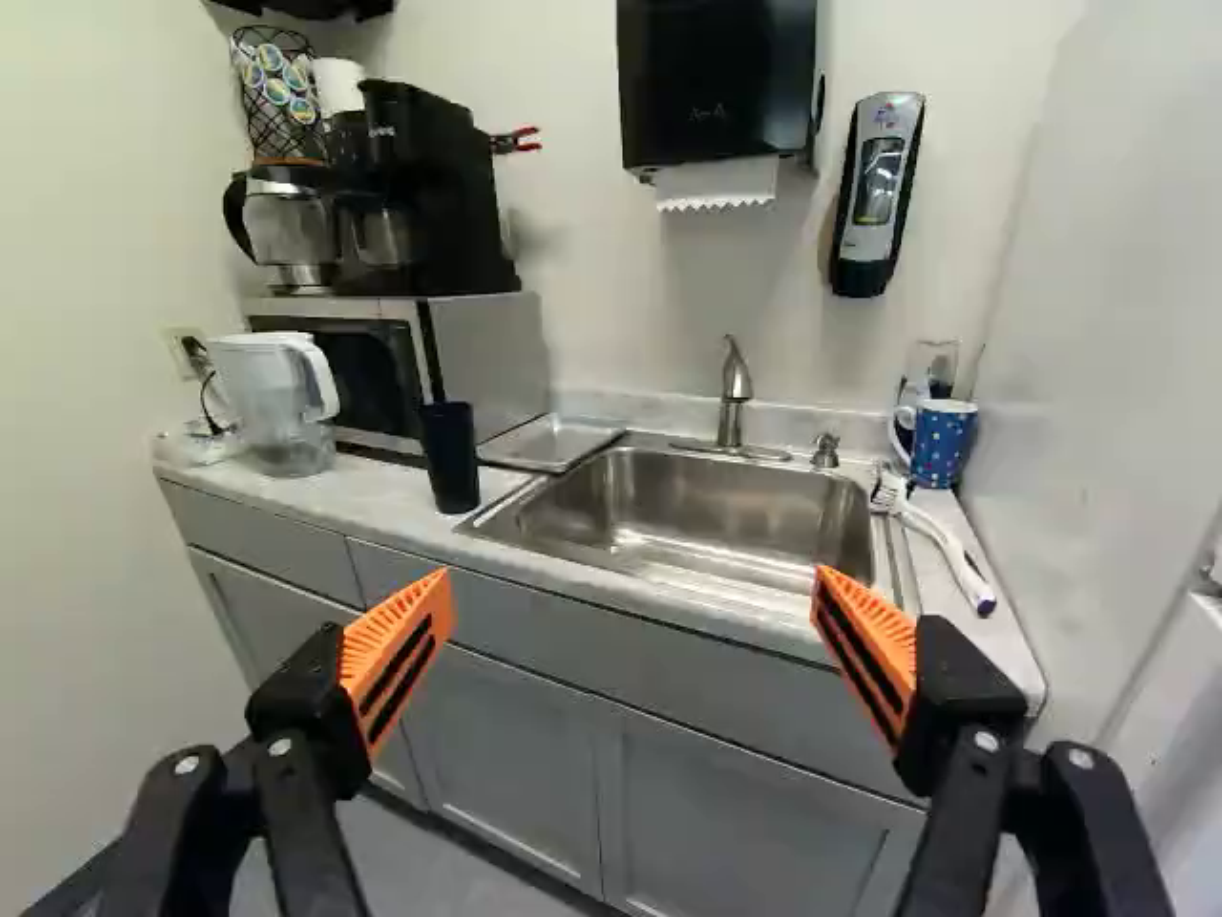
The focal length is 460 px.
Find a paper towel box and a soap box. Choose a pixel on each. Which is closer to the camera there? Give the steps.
Paper towel box: at (716, 79), depth ≈ 63.3 cm
Soap box: at (879, 191), depth ≈ 71.3 cm
Depths: 63.3 < 71.3
Answer: paper towel box
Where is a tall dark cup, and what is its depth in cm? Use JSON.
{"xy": [453, 465], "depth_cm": 71.5}
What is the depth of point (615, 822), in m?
0.745
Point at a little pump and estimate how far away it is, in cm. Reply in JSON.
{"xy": [825, 453], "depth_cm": 85.7}
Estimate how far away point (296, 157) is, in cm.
97.2
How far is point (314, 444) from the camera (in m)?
0.863
